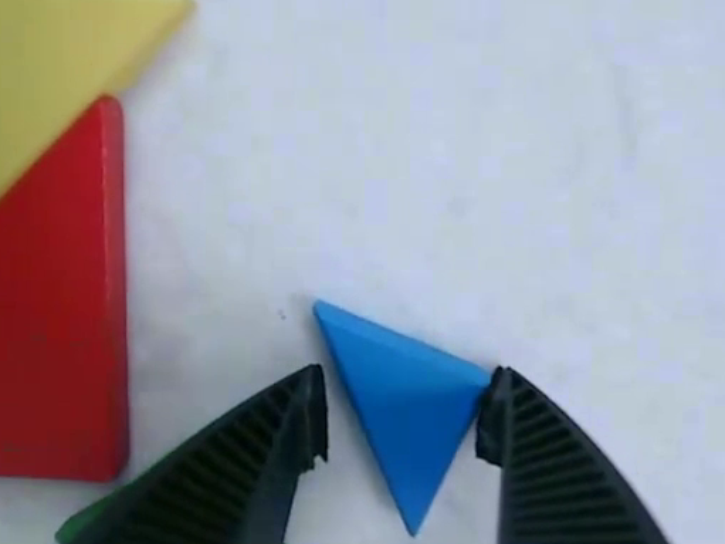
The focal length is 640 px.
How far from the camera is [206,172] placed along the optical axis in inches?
4.44

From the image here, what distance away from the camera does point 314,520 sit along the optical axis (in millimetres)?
127

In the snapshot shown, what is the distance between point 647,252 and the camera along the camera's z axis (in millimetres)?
118

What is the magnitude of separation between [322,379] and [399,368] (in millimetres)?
14

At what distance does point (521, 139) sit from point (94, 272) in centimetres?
7.7

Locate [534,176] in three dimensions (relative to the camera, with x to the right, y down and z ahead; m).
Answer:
(0.030, -0.017, 0.115)

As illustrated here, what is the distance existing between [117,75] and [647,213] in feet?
0.306

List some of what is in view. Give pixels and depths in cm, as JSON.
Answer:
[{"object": "light blue triangle", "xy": [406, 406], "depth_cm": 11.7}]

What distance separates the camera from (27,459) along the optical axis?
11.5 centimetres

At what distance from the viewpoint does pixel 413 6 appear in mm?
106

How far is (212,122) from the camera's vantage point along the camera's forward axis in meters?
0.111

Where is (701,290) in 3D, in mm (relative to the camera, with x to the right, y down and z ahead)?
(61, 3, 120)

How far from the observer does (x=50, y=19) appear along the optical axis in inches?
3.93

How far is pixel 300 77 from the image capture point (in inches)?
4.28
